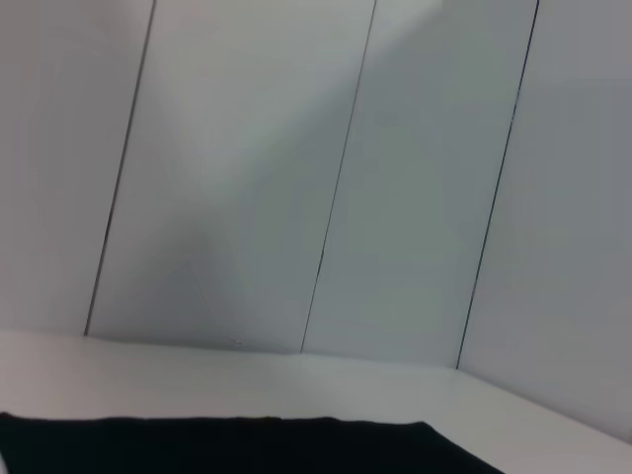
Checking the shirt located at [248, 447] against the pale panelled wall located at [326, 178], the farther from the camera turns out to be the pale panelled wall.
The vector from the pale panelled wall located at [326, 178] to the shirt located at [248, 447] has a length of 0.602 m.
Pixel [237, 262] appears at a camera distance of 1.052 m.
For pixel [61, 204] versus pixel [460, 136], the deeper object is pixel [460, 136].
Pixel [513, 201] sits 1.272 m from the camera.
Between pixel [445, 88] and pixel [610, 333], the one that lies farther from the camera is pixel [445, 88].
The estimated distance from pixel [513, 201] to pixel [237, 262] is 0.610 m.
